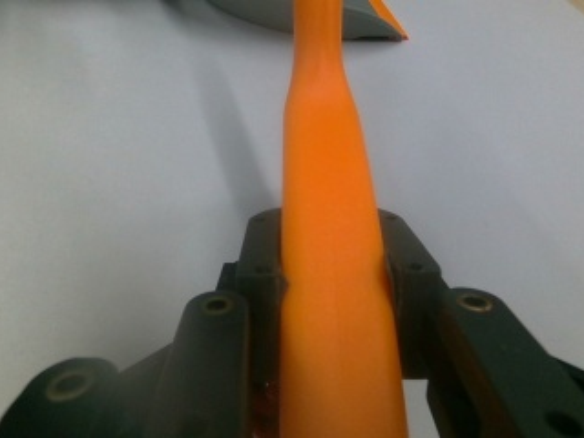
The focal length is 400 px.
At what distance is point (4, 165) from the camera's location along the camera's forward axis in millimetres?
173

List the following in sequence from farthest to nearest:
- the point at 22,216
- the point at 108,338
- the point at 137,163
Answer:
the point at 137,163, the point at 22,216, the point at 108,338

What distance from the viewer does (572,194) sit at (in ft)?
0.645

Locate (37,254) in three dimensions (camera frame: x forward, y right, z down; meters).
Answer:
(0.150, -0.097, 0.014)

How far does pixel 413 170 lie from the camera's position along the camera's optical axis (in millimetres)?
195

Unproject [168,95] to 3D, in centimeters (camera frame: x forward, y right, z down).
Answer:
(21.0, -6.5, -6.6)

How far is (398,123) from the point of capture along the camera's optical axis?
0.215 m

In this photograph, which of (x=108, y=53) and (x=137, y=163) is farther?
(x=108, y=53)

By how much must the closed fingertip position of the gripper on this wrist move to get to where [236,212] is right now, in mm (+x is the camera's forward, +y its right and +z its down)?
(58, -31, -9)

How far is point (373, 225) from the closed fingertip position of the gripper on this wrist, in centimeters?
2.8

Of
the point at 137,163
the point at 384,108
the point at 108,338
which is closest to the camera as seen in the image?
the point at 108,338

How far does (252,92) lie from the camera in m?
0.218

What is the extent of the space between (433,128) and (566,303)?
105mm

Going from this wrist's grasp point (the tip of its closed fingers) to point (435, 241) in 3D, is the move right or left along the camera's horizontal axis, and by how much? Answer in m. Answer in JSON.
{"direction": "right", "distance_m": 0.054}

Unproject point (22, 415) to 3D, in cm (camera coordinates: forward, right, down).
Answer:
(5.1, -3.5, 2.5)

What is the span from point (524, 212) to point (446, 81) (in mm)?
99

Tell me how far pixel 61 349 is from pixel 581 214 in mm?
228

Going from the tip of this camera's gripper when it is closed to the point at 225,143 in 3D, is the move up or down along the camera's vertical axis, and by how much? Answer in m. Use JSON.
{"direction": "up", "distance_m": 0.043}

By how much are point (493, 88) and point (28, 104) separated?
0.260 meters

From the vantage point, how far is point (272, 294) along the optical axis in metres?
0.076

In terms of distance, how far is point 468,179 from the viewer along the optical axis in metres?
0.195

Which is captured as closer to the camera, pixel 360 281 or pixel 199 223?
pixel 360 281

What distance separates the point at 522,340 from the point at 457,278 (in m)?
0.108

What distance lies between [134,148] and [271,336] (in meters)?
0.141

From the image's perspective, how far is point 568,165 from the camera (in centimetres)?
20.9

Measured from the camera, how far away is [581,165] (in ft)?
0.688

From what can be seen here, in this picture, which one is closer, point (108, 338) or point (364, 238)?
point (364, 238)
